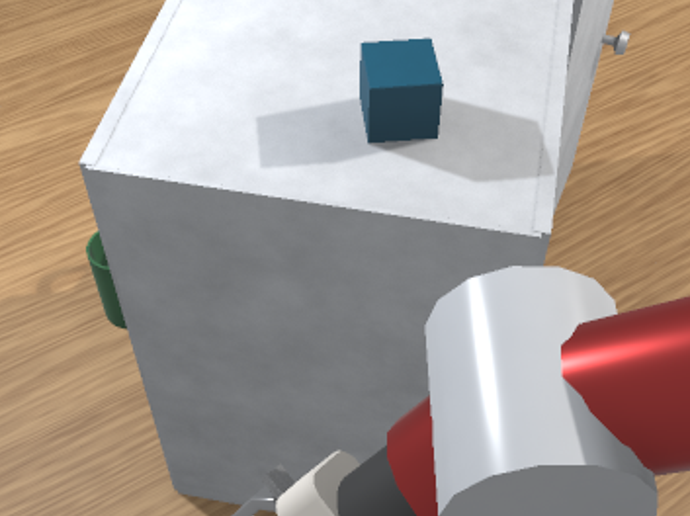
The actual distance between pixel (575, 454) and the block near (399, 90) is close to 28 cm.
Depth-wise, pixel (255, 454) exceeds the block near (399, 90) by 27 cm.
Judging by eye, pixel (345, 12) is 75 cm from the camera.
How much farther pixel (55, 282) is than pixel (204, 477) from the camera: 22 cm.
Looking through the camera, pixel (577, 415) is about 45 cm away.
The estimated depth of pixel (575, 454) from the camera is 44 cm.
The direct distance between pixel (55, 282) and pixel (345, 12) works out to 59 cm.
